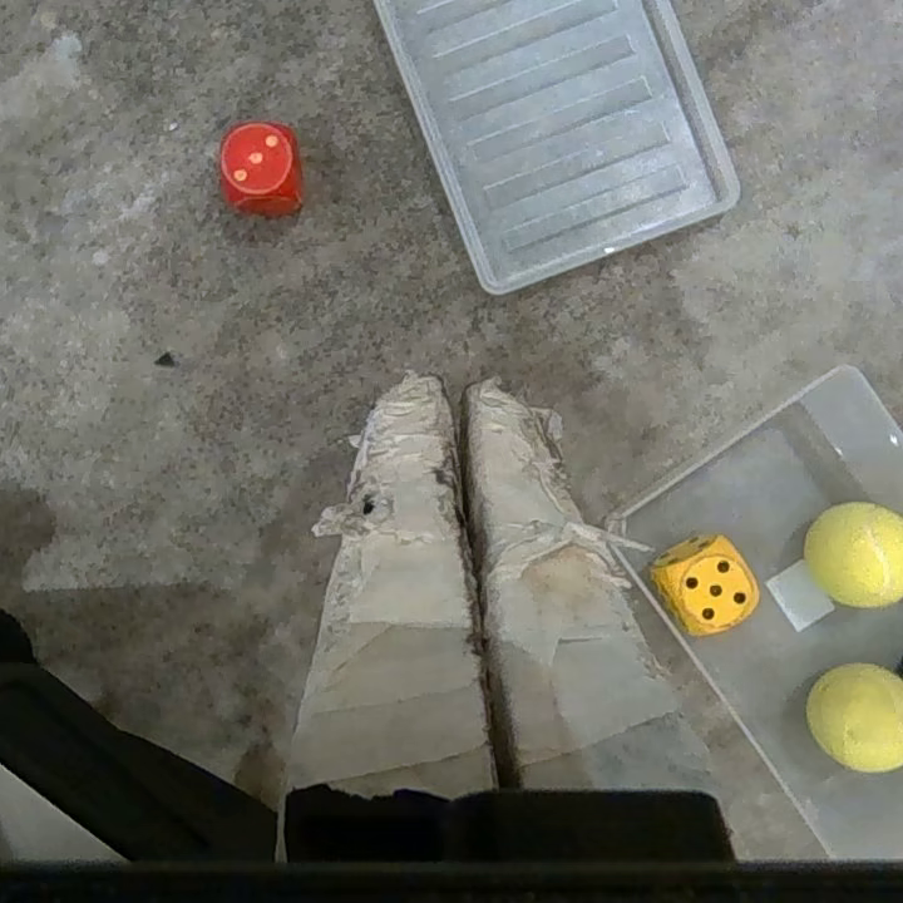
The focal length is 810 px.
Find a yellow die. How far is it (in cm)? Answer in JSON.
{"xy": [701, 575], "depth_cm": 49.7}
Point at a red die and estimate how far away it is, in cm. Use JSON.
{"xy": [261, 171], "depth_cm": 51.9}
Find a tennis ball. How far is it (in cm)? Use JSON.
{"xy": [863, 547], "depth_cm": 48.6}
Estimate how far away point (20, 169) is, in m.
0.583
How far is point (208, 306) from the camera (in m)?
0.573
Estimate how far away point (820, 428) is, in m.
0.536
